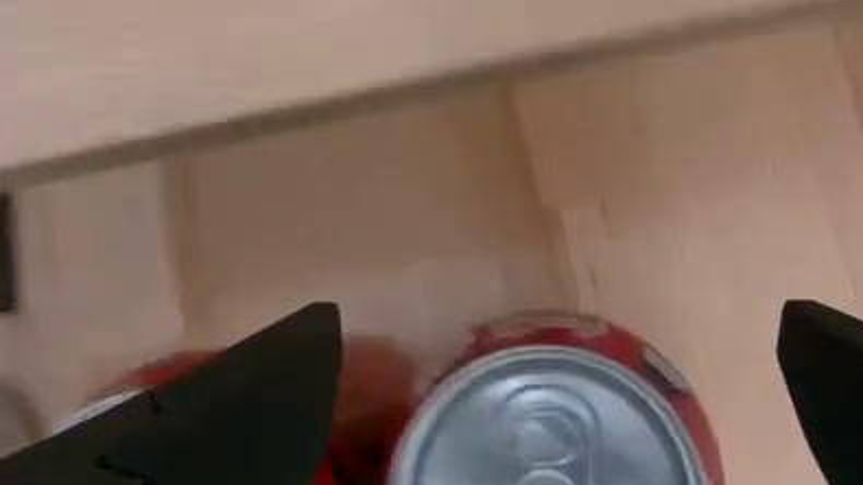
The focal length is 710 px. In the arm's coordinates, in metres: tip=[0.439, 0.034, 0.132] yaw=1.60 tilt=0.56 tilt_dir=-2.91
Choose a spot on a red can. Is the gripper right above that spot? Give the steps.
Red can: at (551, 451)
Where the gripper would land: (571, 326)
Gap right in the picture ≈ -0.005 m
Gap up in the picture ≈ -0.022 m
Picture right, in the arm's axes = (cos(yaw), sin(yaw)) = (cos(1.60), sin(1.60)) = (-0.029, 1.000)
Picture up, in the arm's axes = (-sin(yaw), cos(yaw)) = (-1.000, -0.029)
Move = gap right · picture right + gap up · picture up = -0.005 · (-0.029, 1.000) + (-0.022) · (-1.000, -0.029) = (0.022, -0.004) m
Target = tip + move = (0.439, 0.034) + (0.022, -0.004) = (0.461, 0.030) m
Distance to move = √(0.022² + (-0.004)²) = 0.022 m
Lined up (within 0.02 m)? 0.022 ≥ 0.02, so no
